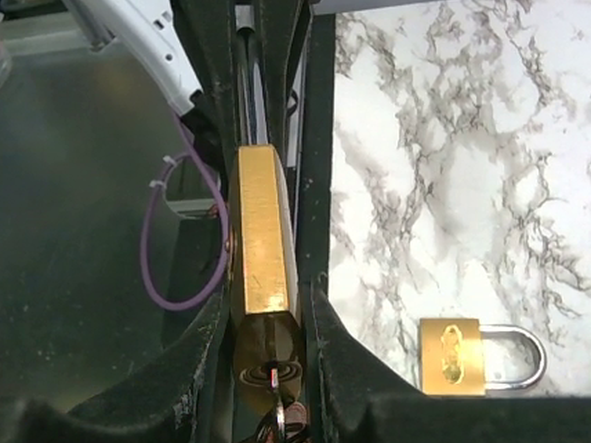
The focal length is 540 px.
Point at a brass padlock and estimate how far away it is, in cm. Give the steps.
Pixel: (450, 342)
Edge pixels: (420, 357), (546, 357)
Apparent size = 546 - 420 = 126 px
True size ~ 10.0 cm
Distance from the camera = focal length * true size / apparent size = 540 * 10.0 / 126 = 42.9 cm
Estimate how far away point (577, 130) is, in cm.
54.4
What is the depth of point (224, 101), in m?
0.171
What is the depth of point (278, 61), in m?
0.168
